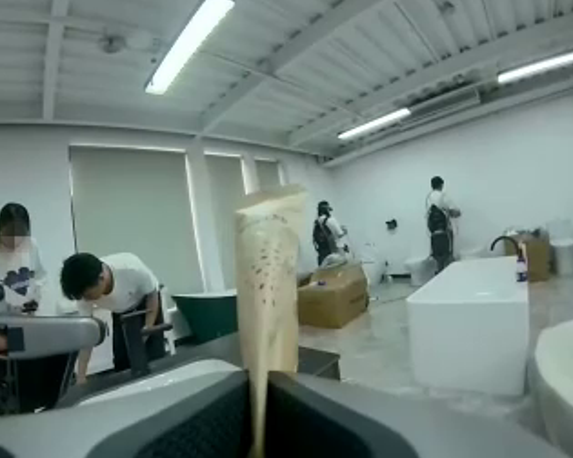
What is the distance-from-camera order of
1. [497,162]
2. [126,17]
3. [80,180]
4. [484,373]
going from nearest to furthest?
[484,373]
[126,17]
[80,180]
[497,162]

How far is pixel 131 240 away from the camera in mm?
3115

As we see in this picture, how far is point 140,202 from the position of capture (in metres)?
3.27

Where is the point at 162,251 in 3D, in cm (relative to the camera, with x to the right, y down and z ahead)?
(-164.7, 30.3, 339.8)

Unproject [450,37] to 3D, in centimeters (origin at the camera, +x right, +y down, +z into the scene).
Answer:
(190.5, -216.0, 254.5)

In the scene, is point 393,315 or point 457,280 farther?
point 393,315

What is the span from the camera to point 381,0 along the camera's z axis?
1769 mm

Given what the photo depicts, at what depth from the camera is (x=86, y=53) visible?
5.998 ft

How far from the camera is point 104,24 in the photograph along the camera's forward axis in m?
1.44

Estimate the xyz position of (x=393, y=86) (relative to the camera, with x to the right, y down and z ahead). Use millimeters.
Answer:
(1543, -2003, 3543)

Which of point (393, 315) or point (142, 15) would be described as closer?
point (142, 15)

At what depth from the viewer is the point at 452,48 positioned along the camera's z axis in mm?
2767

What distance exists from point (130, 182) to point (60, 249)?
1222 millimetres

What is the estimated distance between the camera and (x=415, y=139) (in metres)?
4.84

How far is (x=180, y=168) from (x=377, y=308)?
11.432 feet

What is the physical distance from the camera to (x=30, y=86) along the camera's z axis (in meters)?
1.90

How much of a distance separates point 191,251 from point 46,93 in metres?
2.63

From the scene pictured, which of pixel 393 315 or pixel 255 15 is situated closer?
pixel 255 15

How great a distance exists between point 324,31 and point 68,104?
2.88m

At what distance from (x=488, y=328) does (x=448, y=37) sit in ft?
9.97

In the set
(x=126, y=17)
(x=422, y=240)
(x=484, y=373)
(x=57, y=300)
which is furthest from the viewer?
(x=422, y=240)

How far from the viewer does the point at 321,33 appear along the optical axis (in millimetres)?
2179

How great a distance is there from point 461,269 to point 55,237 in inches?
168.83
